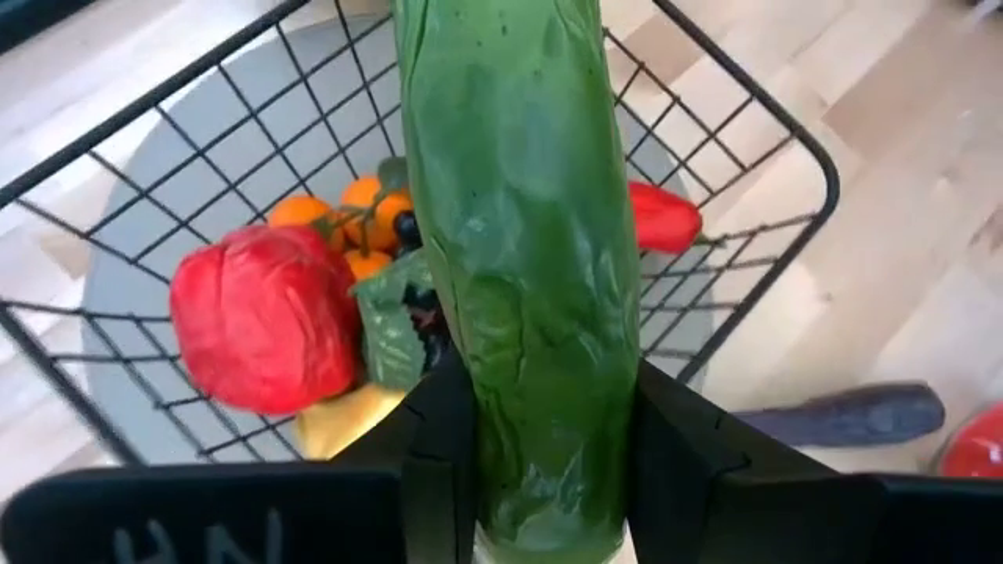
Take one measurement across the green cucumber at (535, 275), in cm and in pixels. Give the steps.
Real size ≈ 3.2 cm
Edges: (438, 291), (637, 260)
Size in the image = √((637 - 438)² + (291 - 260)²) = 201 px
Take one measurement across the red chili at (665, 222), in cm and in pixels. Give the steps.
Real size ≈ 3.7 cm
Edges: (665, 190), (665, 253)
Size in the image = 253 - 190 = 63 px
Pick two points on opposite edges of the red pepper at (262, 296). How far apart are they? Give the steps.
Real size ≈ 8.6 cm
Edges: (254, 225), (277, 415)
Size in the image = √((277 - 254)² + (415 - 225)²) = 191 px
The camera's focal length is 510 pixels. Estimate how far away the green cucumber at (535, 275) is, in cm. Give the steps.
Distance = focal length · real size / size in the image = 510 · 3.2 / 201 = 8.1 cm
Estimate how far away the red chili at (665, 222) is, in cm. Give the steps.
Distance = focal length · real size / size in the image = 510 · 3.7 / 63 = 30.0 cm
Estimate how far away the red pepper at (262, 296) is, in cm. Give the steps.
Distance = focal length · real size / size in the image = 510 · 8.6 / 191 = 23.0 cm
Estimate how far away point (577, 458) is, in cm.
8.1
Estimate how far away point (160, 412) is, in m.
0.266
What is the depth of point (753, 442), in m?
0.064
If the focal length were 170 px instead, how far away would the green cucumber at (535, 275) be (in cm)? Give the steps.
Distance = focal length · real size / size in the image = 170 · 3.2 / 201 = 2.7 cm
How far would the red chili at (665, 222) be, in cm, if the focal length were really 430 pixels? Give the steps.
Distance = focal length · real size / size in the image = 430 · 3.7 / 63 = 25.3 cm
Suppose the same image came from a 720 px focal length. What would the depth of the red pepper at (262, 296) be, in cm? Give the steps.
Distance = focal length · real size / size in the image = 720 · 8.6 / 191 = 32.4 cm
